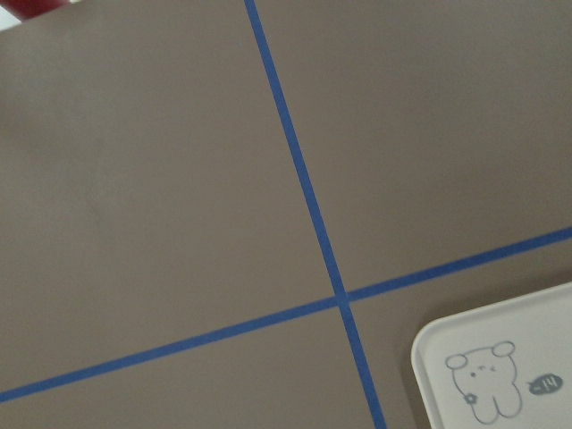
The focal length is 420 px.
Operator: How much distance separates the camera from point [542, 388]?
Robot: About 35.2 cm.
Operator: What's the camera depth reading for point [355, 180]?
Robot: Its depth is about 39.7 cm.
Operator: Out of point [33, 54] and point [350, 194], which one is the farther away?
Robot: It's point [33, 54].
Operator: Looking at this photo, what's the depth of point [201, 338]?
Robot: It's about 39.7 cm away.
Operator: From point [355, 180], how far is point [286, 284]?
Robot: About 11.9 cm.
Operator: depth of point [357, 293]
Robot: 38.4 cm or so.
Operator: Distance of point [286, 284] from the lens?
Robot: Somewhere near 39.3 cm.
